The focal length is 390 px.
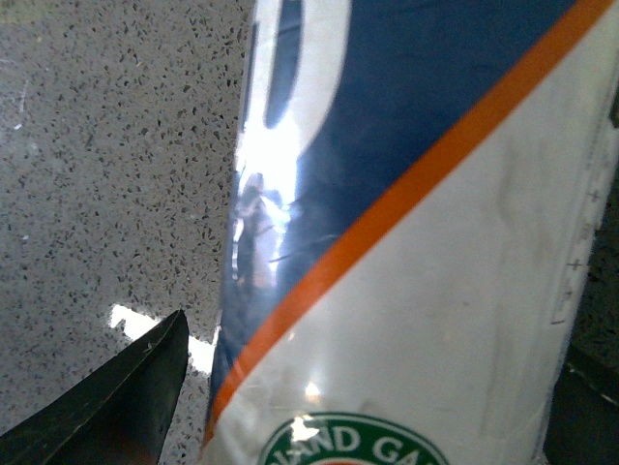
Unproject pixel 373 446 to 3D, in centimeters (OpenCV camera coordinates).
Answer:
(1.0, 3.4, 6.2)

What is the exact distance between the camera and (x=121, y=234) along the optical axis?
6.39 inches

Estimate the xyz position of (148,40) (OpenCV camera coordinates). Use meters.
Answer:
(-0.064, -0.078, 0.151)

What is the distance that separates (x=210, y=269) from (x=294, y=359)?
0.296 feet

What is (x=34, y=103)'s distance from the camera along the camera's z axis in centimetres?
17.8

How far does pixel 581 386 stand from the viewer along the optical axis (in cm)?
7.5

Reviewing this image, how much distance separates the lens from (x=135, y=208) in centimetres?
15.9

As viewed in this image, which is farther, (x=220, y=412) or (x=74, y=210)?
(x=74, y=210)

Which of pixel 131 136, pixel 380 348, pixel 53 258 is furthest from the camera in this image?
pixel 53 258

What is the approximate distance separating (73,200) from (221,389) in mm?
142

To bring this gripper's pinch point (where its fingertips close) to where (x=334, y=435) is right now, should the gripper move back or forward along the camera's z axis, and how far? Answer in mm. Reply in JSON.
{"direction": "back", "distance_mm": 37}

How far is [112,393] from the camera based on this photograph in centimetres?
6.8

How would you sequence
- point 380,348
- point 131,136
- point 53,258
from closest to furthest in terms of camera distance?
1. point 380,348
2. point 131,136
3. point 53,258

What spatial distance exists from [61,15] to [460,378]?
20.9 cm

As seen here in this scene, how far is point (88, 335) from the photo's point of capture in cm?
17.4

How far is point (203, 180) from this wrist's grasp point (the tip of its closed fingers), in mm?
79

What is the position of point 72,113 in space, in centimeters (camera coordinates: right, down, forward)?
(-10.5, -5.5, 16.9)

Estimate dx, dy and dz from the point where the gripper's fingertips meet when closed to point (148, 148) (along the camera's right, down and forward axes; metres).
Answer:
(-0.073, -0.058, 0.054)

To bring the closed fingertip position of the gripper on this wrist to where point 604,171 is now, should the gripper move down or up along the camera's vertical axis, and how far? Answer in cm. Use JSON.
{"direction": "up", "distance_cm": 3.4}

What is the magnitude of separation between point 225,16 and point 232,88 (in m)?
0.03

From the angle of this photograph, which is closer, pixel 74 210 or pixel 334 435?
pixel 334 435

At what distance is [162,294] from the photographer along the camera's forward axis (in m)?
0.16

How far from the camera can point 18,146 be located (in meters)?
0.18

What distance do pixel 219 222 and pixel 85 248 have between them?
0.07m

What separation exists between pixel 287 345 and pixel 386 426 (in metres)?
0.02

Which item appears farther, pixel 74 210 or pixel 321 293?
pixel 74 210

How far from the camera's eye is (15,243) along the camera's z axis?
189mm
